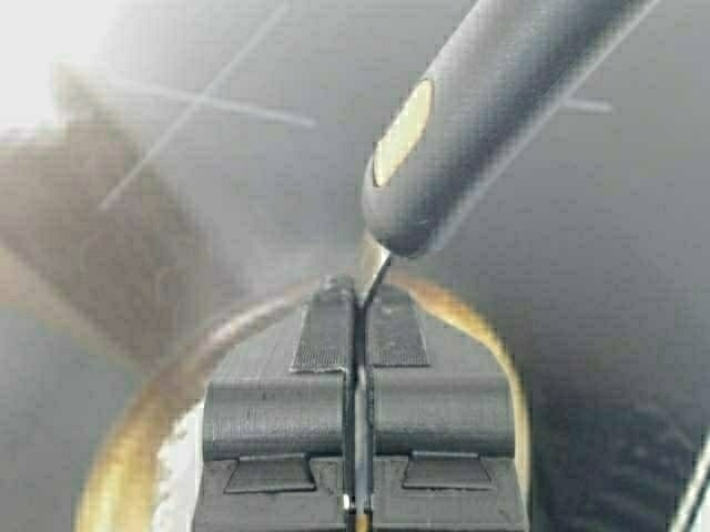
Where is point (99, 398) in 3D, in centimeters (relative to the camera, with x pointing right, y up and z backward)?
(-15.3, -8.1, -38.3)

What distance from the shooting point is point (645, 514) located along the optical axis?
10.46 inches

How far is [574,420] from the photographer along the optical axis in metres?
0.294

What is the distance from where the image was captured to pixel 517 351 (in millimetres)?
317

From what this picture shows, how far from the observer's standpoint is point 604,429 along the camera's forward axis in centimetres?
28.9

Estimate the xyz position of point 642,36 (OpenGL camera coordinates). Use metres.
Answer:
(0.156, 0.128, -0.427)

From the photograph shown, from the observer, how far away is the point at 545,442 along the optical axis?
293 mm

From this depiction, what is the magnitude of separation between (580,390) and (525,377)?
0.024 meters

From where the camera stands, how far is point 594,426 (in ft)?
0.953

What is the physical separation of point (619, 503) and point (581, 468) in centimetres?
1.9

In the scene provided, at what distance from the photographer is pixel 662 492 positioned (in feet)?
0.880

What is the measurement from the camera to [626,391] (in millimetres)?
295
